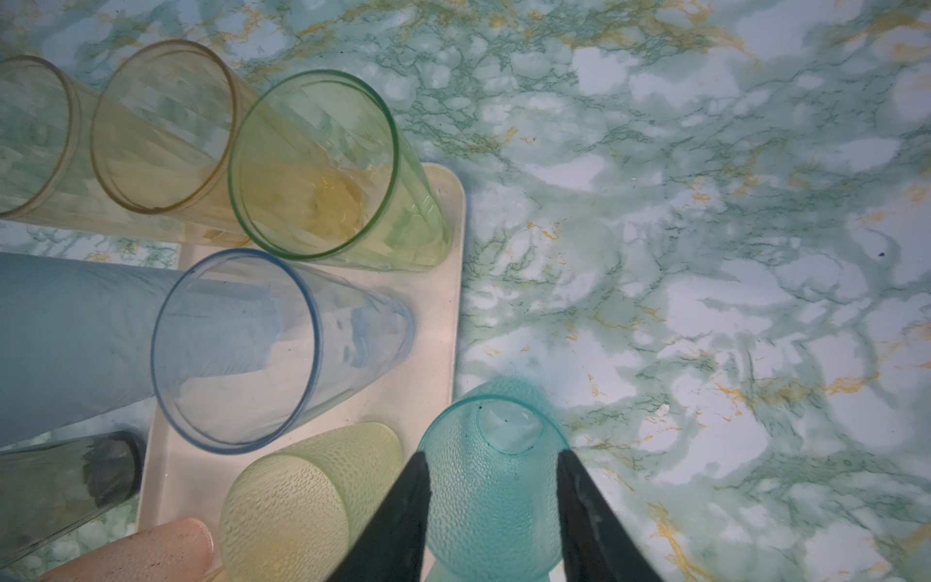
Ignoring left-right and up-down, how far ahead of the fingers along the approach axis is the tray near 189,477, in millimetres? Return JSON.
=> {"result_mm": 123}
On which side, left or right, of the fingers is the tray near 189,477? Return JSON.
=> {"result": "left"}
The teal plastic tumbler near 492,443 closer than 80 millimeters to the fingertips? Return JSON.
=> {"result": false}
